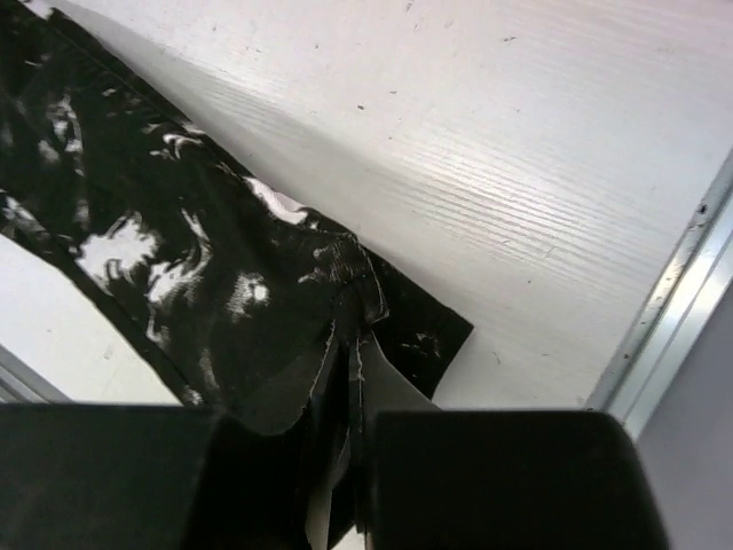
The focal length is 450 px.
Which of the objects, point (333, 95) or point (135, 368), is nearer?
point (333, 95)

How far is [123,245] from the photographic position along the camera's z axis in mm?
315

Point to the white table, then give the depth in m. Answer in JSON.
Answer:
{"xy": [527, 172], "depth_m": 0.249}

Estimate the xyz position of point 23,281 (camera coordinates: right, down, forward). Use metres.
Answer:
(-0.294, 0.000, 0.380)

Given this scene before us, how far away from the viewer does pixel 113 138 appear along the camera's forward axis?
12.16 inches

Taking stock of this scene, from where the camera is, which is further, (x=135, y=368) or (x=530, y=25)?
(x=135, y=368)

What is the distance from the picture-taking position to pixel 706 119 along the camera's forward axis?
22.1cm

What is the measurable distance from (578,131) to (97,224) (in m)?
0.319

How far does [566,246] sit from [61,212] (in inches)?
13.46

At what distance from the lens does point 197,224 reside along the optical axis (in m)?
0.292

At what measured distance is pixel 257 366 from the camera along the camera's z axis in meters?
0.266

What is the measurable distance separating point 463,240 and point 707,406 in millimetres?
148

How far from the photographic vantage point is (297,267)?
257 mm

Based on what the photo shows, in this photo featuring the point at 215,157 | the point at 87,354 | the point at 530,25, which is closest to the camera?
the point at 530,25

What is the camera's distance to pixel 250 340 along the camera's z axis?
27.2 cm

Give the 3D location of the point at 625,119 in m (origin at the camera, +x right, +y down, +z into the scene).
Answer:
(0.136, -0.085, 0.233)

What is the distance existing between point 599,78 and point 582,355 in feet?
0.488

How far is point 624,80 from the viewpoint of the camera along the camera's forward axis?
23.2 centimetres
